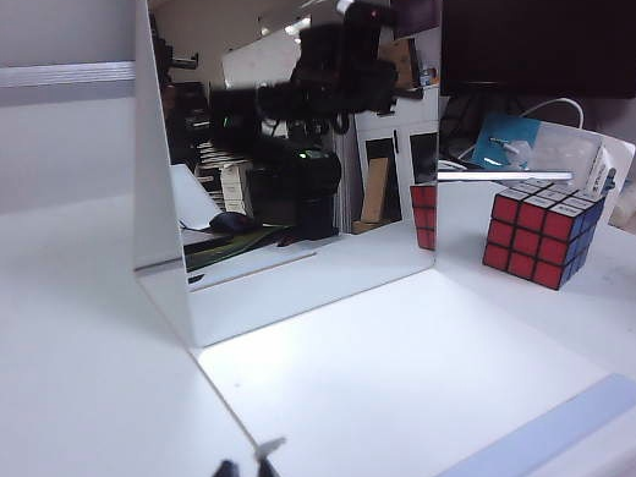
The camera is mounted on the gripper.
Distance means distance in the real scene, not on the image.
Find the distance between point x=478, y=186 and point x=544, y=226. No need to be exact. 208 mm.
Point to a cube. x=543, y=234
